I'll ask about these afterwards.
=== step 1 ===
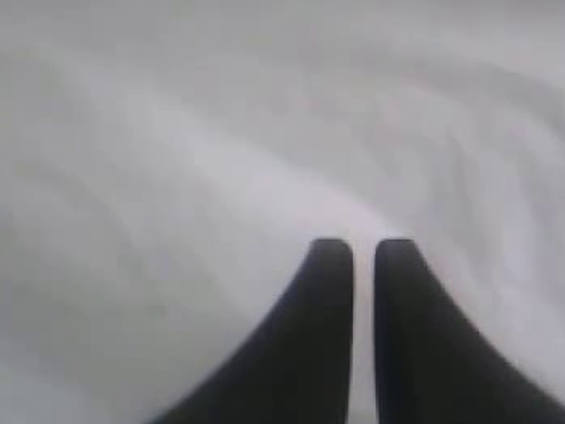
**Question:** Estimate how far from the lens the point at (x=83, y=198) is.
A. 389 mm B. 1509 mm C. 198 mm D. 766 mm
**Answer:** C

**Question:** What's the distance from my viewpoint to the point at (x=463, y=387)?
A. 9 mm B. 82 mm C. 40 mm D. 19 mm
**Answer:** B

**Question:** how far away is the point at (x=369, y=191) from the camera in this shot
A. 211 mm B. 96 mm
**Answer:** A

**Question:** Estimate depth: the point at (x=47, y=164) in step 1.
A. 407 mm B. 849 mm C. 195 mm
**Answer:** C

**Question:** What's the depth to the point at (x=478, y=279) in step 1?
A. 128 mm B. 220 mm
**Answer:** B

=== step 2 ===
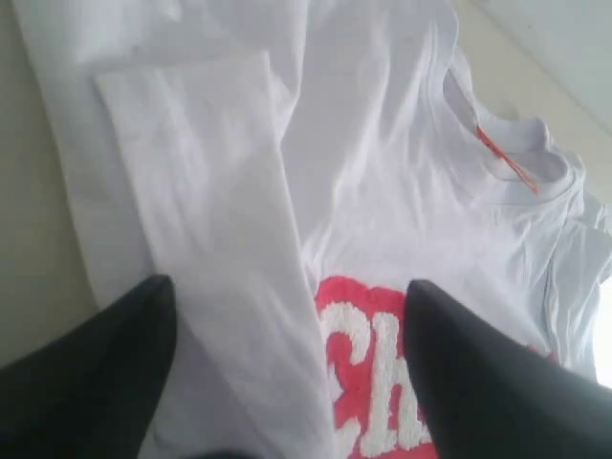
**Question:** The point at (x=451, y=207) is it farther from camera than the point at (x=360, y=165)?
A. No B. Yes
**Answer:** B

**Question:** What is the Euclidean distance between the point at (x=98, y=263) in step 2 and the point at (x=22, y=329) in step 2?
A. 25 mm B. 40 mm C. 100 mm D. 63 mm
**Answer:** A

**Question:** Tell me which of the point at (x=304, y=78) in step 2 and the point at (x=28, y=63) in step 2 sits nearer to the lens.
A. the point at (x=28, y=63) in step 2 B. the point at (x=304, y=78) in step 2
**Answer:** A

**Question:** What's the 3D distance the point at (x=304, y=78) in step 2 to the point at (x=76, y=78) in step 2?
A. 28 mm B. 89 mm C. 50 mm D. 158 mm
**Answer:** B

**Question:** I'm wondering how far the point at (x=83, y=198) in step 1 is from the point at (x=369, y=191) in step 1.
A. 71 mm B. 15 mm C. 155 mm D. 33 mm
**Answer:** A

